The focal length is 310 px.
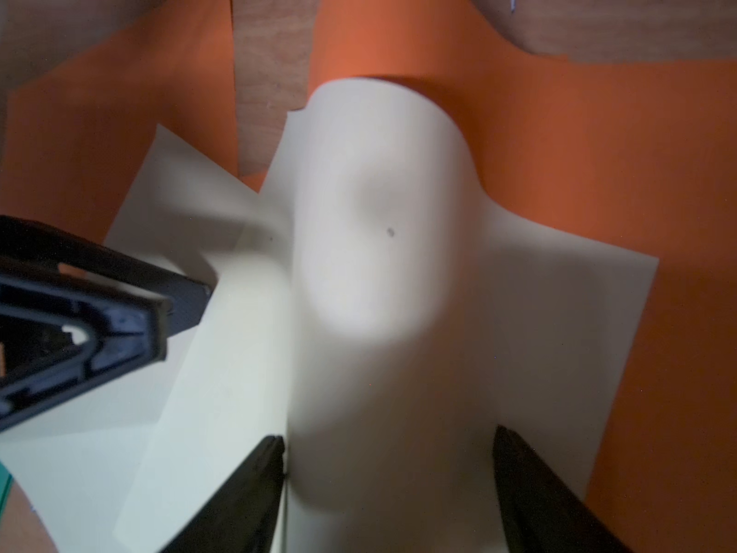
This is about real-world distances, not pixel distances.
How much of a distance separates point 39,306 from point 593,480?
0.499 ft

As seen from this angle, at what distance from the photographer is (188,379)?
13.9cm

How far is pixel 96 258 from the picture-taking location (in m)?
0.117

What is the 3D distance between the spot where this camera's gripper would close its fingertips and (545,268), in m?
0.074

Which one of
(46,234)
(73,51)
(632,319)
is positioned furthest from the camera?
(73,51)

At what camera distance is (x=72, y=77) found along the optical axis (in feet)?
0.657

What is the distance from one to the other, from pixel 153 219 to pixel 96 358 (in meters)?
0.102

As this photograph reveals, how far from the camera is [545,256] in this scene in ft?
0.321

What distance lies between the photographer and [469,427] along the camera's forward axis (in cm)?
10.1

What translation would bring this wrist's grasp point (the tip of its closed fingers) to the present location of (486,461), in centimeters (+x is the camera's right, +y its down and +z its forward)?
(3.4, 0.5, 0.3)

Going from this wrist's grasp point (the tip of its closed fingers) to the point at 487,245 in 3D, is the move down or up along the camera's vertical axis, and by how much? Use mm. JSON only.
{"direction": "up", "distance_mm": 60}

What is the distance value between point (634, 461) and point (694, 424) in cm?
1.8

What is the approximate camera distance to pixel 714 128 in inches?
3.38

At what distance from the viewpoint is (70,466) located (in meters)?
0.159

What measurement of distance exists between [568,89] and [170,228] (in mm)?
176

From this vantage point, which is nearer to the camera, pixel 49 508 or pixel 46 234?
pixel 46 234

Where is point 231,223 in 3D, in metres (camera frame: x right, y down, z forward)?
(-0.061, -0.022, 0.142)

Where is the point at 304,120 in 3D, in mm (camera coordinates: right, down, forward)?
(-27, -62, 133)

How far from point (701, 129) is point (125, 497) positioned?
0.831 ft

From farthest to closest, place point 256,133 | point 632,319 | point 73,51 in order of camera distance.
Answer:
point 73,51
point 256,133
point 632,319

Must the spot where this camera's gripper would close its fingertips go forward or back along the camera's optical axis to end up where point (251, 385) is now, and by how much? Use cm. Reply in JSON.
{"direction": "forward", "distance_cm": 3.2}

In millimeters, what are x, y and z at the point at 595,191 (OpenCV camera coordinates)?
(72, -25, 95)

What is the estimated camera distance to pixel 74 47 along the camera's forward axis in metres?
0.203

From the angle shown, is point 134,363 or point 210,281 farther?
point 210,281

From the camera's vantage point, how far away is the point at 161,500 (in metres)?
0.137

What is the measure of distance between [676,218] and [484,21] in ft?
0.292

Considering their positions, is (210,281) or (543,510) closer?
(543,510)
